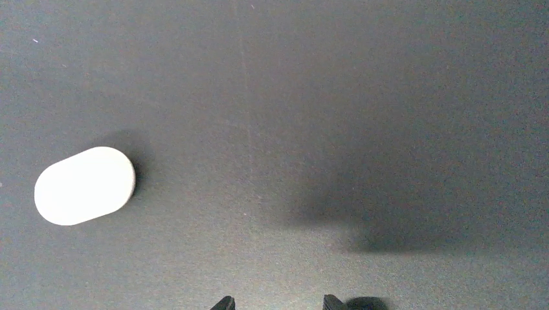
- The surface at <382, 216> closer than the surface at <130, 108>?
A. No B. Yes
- B.
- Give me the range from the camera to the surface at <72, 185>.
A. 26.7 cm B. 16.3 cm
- B.
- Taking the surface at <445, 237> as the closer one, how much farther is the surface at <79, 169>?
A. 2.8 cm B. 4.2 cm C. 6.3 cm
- B.
